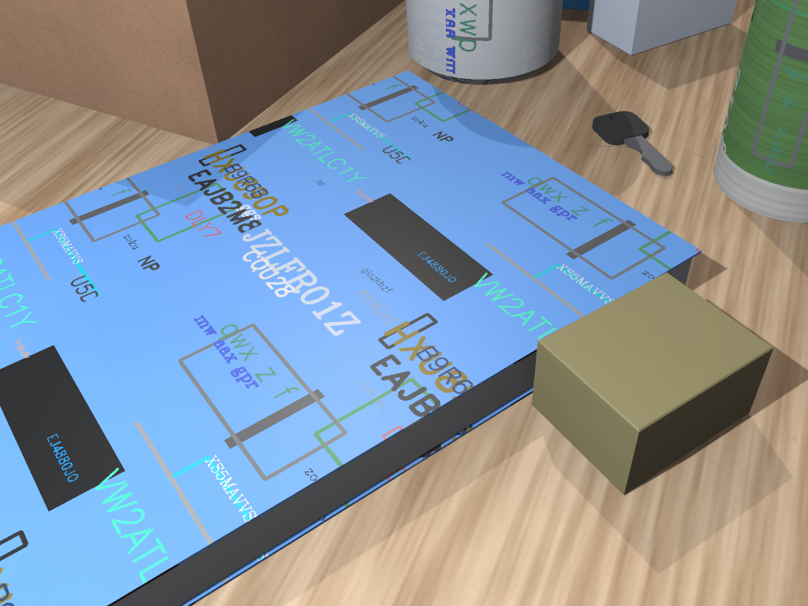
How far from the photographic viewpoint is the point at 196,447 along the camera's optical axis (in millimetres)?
223

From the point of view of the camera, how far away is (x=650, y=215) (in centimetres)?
32.1

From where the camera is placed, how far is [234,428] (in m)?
0.227

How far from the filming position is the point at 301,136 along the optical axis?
33.8 centimetres

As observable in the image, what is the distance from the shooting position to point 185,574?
20.4cm

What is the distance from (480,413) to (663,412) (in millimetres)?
57

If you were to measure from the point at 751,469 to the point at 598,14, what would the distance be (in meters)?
0.279

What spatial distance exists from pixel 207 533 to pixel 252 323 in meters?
0.074

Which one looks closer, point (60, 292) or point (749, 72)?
point (60, 292)

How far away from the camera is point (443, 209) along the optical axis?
29.7 centimetres

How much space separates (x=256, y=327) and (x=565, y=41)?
0.871 ft

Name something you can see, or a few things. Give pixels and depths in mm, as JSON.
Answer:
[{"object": "block", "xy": [647, 379], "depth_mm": 222}]

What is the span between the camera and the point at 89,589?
7.62 inches

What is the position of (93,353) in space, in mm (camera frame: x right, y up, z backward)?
(-95, -15, -251)

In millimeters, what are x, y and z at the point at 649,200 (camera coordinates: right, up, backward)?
(99, 41, -329)

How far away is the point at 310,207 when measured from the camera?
0.301 meters

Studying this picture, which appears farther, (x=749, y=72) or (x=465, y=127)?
(x=465, y=127)

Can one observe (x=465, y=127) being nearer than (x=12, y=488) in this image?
No
